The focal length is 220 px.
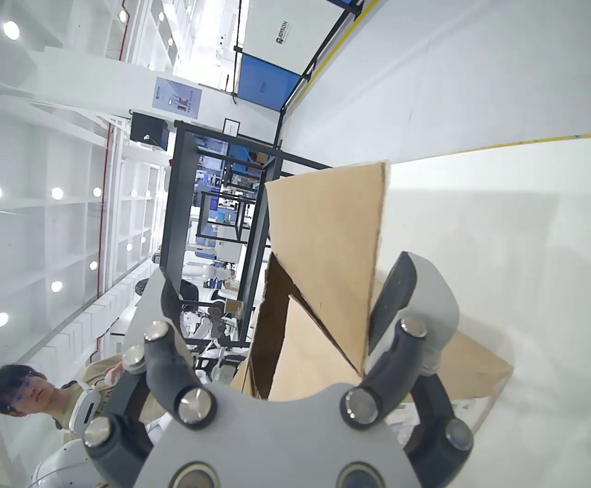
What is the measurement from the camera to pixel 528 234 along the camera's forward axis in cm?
17.8

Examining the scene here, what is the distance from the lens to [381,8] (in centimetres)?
167.7

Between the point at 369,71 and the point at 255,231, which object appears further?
the point at 369,71

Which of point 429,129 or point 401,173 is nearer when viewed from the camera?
point 401,173

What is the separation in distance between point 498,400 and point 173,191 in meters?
0.84

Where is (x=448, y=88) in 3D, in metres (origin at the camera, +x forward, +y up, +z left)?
(1.040, 0.762, -0.783)

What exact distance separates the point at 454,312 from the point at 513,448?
0.21m

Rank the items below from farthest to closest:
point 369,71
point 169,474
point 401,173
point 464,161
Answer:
point 369,71 → point 401,173 → point 464,161 → point 169,474

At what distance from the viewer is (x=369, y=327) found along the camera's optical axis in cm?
9.0

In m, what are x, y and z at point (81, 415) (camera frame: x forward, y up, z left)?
(0.719, -0.620, 0.746)

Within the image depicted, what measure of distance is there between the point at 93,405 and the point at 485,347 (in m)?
1.19

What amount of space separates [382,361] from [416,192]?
30.5 cm

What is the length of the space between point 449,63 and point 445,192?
4.283 feet

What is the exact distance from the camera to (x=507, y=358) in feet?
0.58

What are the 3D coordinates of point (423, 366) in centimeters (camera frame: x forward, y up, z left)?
(7.3, -4.3, -4.5)

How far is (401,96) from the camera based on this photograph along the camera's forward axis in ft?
4.44

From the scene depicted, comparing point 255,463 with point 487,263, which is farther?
point 487,263

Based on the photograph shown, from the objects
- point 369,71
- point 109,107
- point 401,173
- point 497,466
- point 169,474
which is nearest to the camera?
point 169,474

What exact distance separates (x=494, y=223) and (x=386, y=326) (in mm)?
213

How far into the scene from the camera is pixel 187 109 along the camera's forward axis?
298.9cm

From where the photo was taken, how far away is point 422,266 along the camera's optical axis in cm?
8.5

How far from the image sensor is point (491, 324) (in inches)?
7.67

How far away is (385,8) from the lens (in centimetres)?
163.3
